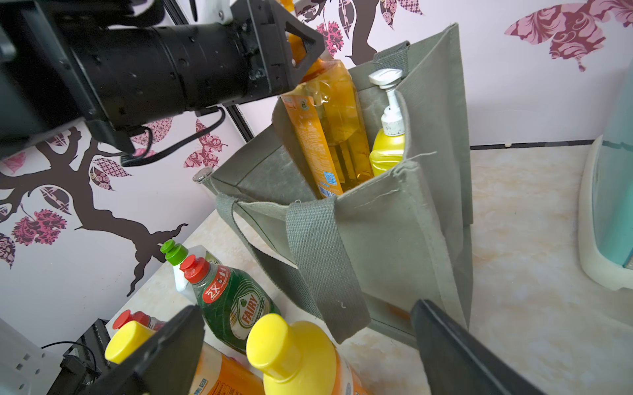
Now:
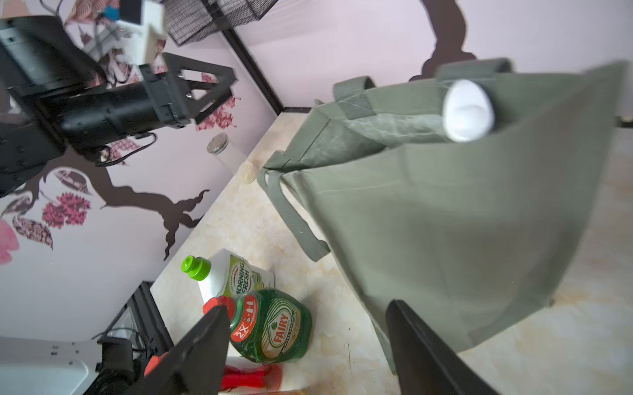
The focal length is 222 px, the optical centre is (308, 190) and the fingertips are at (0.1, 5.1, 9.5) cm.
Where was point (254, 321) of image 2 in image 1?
[226, 285]
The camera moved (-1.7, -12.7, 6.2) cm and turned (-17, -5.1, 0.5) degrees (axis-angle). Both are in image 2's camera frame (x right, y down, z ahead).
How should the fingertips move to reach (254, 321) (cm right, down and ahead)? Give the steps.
Match in image 1: (226, 285)
Lens distortion: small
Without the rotation = (226, 285) rotated by (17, 5.1, -0.5) degrees = (254, 213)
Shift in y = 213 − 321 = -108 px
Pixels from centre = 213 − 190 = 23 px
Depth = (focal length × move down − pixels from centre × move ahead) ÷ shift = (222 × (-12.7) − 23 × 6.2) ÷ (-108) = (-2819.4 − 142.6) ÷ (-108) = -2962 ÷ (-108) = 27.4 cm
Right of the camera ≈ -6.7 cm
Down from the camera ≈ 15.2 cm
From the fingertips = (right, down, depth) − fingertips = (-6.7, 15.2, 27.4) − (0.1, 5.1, 9.5) = (-6.8, 10.1, 17.9) cm
Between the fingers? no
